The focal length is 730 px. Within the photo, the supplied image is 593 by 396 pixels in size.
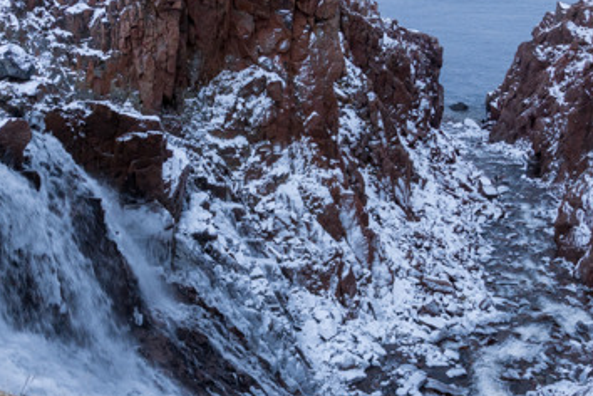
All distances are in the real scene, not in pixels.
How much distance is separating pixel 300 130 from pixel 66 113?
325 inches

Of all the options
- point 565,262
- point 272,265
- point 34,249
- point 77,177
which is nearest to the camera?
point 34,249

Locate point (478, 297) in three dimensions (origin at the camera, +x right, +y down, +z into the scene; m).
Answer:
(6.23, 3.40, 24.93)

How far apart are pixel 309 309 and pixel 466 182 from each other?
50.8 ft

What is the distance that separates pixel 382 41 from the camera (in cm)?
3452

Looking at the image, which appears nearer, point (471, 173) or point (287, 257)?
point (287, 257)

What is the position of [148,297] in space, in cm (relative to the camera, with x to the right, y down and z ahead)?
(-372, 249, 1840)

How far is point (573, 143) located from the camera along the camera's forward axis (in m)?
34.5

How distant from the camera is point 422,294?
80.3 ft

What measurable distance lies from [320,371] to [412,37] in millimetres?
26554

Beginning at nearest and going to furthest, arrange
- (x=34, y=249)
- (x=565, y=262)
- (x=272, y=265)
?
(x=34, y=249), (x=272, y=265), (x=565, y=262)

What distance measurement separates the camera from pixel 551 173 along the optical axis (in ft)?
118

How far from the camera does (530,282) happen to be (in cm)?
2639

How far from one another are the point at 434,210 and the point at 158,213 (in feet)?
46.0

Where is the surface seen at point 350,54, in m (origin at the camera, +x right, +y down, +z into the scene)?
(2.27, -5.97, 29.96)

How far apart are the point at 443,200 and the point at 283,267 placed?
1148cm

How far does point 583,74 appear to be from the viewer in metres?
37.1

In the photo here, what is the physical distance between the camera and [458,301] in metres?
24.5

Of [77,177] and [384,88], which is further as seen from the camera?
[384,88]

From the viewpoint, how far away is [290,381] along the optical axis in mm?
19045

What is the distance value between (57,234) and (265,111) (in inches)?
376

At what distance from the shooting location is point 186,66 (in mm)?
23993

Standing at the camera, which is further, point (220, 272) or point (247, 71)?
point (247, 71)
